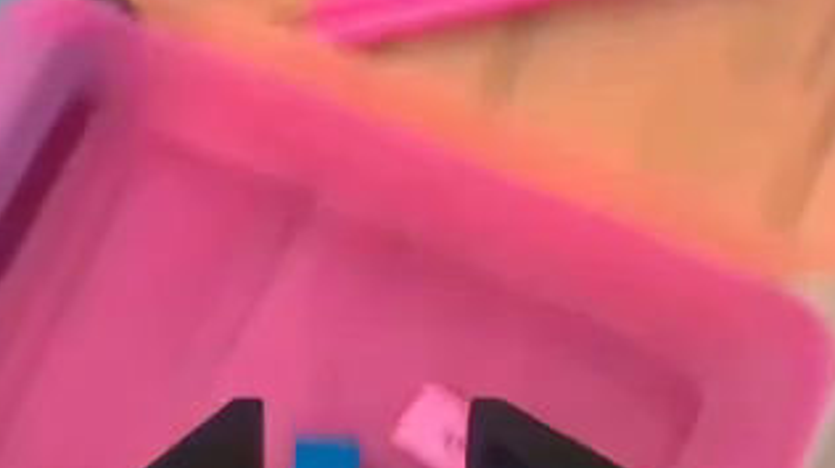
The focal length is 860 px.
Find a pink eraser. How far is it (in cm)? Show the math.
Location: (429, 434)
Edge pixels: (423, 464), (464, 403)
Size in pixels = sqrt((464 - 423)**2 + (464 - 403)**2) = 73 px
True size ~ 2.3 cm
Distance = focal length * true size / size in pixels = 860 * 2.3 / 73 = 27.1 cm
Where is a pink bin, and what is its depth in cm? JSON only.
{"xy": [165, 241], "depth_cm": 30.7}
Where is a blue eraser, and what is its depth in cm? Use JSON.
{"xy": [328, 456], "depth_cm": 27.0}
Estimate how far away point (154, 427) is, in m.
0.292
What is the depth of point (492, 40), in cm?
30.2
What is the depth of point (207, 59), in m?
0.261
